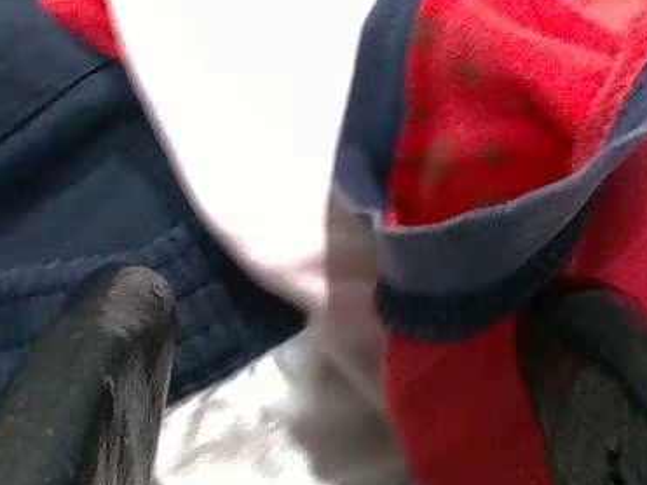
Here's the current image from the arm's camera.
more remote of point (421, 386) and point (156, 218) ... point (156, 218)
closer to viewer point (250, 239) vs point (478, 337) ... point (478, 337)
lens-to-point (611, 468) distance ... 73mm
